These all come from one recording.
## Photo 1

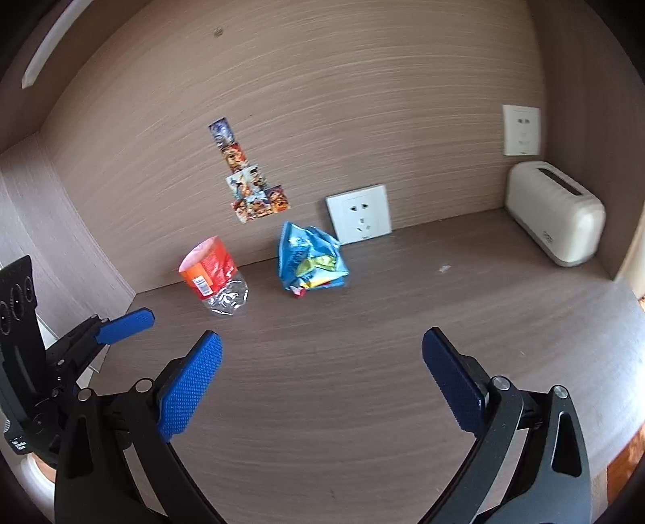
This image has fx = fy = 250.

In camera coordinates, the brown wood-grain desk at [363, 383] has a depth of 22.1 centimeters.
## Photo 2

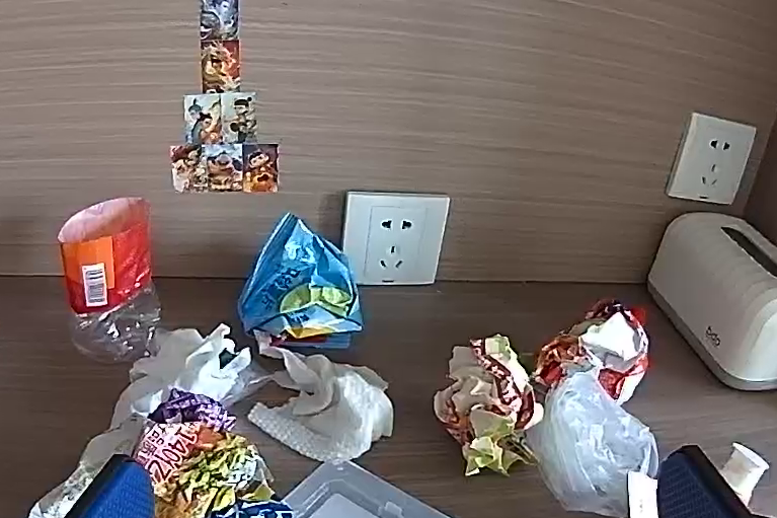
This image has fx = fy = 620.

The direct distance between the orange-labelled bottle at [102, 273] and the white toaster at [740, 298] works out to 47.9 centimeters.
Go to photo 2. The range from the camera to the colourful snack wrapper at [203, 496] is 26.1 centimeters.
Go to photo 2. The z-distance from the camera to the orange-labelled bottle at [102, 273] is 37.2 centimeters.
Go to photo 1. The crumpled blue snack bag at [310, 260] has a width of 8.3 centimeters.
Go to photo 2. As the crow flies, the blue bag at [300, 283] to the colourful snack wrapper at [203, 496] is 20.0 centimeters.
